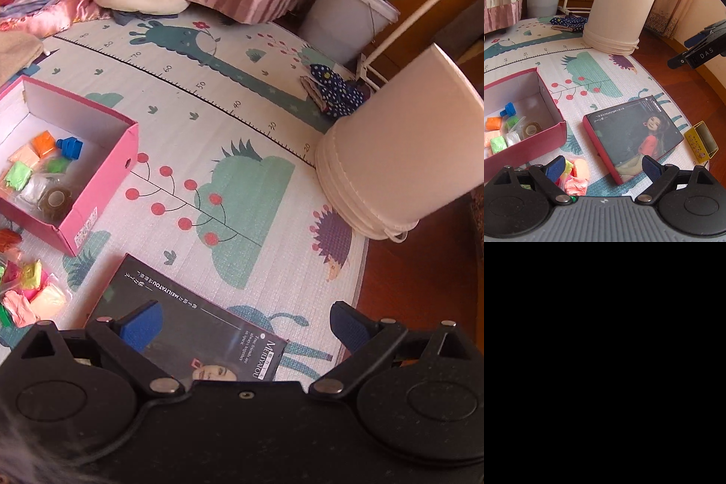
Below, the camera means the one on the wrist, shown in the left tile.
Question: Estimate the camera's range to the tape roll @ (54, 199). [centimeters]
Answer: Around 35.0 cm.

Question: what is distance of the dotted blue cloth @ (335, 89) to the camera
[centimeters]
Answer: The dotted blue cloth @ (335, 89) sits about 76.2 cm away.

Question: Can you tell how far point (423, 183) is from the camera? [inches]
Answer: It's 17.0 in away.

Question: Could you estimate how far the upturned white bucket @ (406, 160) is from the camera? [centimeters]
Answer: About 43.0 cm.

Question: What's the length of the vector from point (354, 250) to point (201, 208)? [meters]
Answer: It comes to 0.341 m.

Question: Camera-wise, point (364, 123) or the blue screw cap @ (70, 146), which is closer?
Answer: Pretty sure it's the blue screw cap @ (70, 146).

